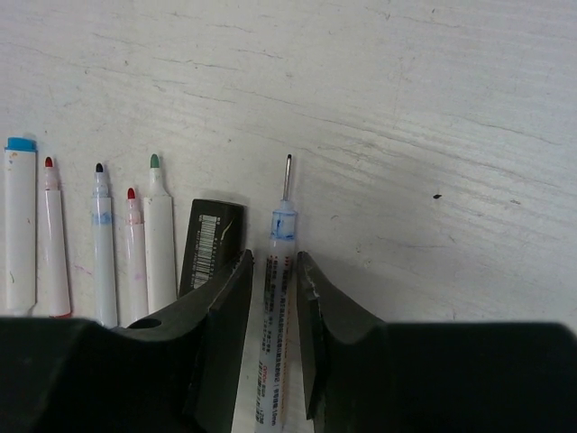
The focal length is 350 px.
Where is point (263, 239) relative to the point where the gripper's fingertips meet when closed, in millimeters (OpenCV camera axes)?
(-5, -9, 6)

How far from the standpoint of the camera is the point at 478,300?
132mm

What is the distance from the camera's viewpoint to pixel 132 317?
0.176m

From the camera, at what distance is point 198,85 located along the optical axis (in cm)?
15.9

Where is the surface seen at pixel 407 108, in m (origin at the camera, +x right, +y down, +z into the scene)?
(0.045, -0.043, 0.135)

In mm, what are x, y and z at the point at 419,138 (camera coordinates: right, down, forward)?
(50, -32, 134)

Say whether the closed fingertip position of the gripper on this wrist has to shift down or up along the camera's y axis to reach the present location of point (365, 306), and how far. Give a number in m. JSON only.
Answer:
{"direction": "down", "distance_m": 0.018}

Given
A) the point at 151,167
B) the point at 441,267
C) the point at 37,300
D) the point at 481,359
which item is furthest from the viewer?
the point at 37,300

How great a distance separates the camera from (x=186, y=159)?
0.164 metres

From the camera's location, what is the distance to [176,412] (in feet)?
0.206

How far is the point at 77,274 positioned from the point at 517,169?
0.212m

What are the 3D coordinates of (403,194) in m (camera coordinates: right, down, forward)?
(0.045, -0.011, 0.137)

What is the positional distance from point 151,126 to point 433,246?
0.137 m

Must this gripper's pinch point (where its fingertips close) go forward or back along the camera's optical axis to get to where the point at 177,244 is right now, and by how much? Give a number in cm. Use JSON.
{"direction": "forward", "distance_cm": 1.9}

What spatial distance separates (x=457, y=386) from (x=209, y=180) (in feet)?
0.471

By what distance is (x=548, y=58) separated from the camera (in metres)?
0.120

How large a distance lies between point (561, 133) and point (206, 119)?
5.44 inches

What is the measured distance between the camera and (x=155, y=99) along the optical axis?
0.167 metres

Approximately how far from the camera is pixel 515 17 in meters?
0.122

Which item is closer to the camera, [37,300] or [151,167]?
[151,167]

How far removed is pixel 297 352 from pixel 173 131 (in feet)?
0.377

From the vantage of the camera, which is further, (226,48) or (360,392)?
(226,48)

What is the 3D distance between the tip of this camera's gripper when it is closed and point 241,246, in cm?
1.8

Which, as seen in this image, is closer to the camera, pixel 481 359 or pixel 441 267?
pixel 481 359

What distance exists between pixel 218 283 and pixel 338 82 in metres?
0.092

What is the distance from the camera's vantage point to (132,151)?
0.172m

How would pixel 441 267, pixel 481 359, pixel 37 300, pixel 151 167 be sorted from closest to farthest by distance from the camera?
pixel 481 359, pixel 441 267, pixel 151 167, pixel 37 300
